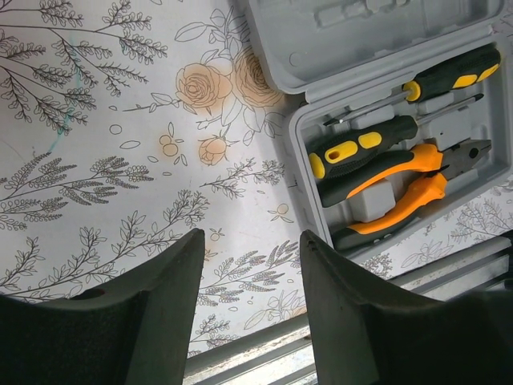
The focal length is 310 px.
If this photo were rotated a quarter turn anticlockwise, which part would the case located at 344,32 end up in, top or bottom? top
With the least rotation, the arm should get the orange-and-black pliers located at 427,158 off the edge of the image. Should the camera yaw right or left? left
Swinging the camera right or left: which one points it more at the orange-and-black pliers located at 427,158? right
